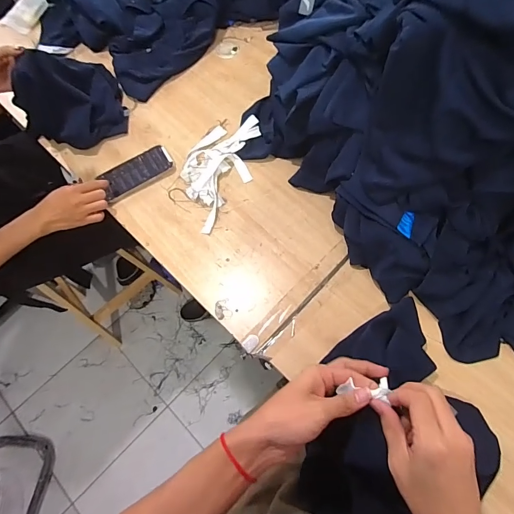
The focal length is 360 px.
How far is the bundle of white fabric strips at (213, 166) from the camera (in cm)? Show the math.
Edge pixels: (253, 115), (202, 233)
Actual size across the line of sight ≈ 27.2 cm
Size in pixels = √((253 - 202)² + (233 - 115)²) = 129 px
Distance from the camera = focal length · actual size / size in pixels = 360 · 27.2 / 129 = 75.9 cm
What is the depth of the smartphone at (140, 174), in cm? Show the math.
Edge pixels: (106, 196), (172, 160)
Actual size across the line of sight ≈ 16.2 cm
Size in pixels = √((172 - 106)² + (196 - 160)²) = 75 px
Distance from the camera = focal length · actual size / size in pixels = 360 · 16.2 / 75 = 77.8 cm
